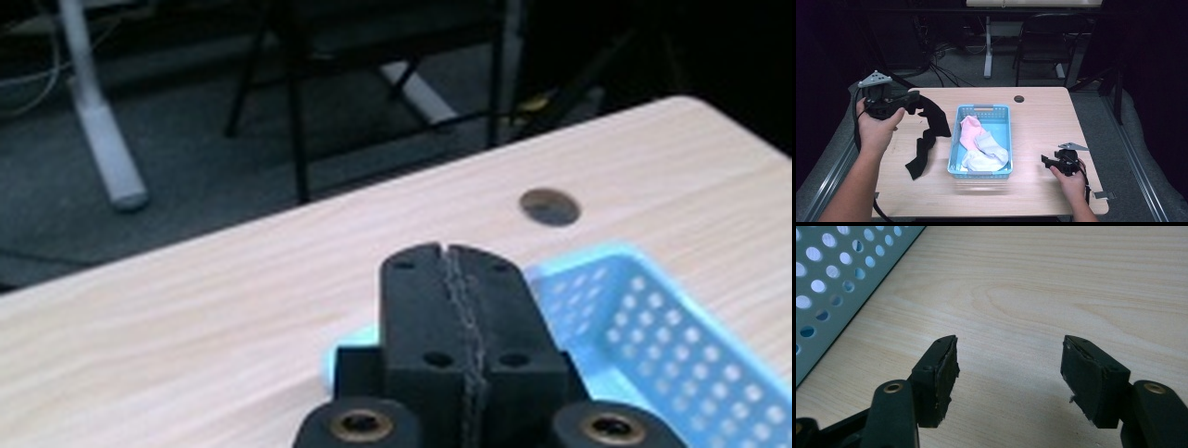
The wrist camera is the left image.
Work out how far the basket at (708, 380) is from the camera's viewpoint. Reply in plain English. The basket at (708, 380) sits about 0.420 meters away.
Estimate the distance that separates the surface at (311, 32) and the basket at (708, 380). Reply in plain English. Just about 0.996 meters.
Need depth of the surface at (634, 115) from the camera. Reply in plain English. It's roughly 0.738 meters from the lens.
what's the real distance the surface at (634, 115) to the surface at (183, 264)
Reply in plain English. Around 0.456 meters, point to point.
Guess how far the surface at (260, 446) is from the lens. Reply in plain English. I'd estimate 0.426 meters.
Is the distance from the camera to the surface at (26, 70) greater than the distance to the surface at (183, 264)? yes
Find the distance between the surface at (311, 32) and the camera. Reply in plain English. It's about 1.271 meters away.
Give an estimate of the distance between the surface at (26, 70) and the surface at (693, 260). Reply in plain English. Looks like 1.791 meters.
